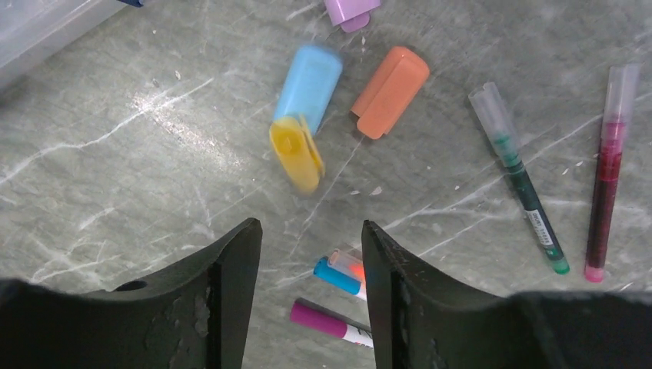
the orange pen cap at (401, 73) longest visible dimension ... 4.4 cm
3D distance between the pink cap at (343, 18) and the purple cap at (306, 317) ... 17.9 cm
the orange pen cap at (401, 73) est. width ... 2.2 cm
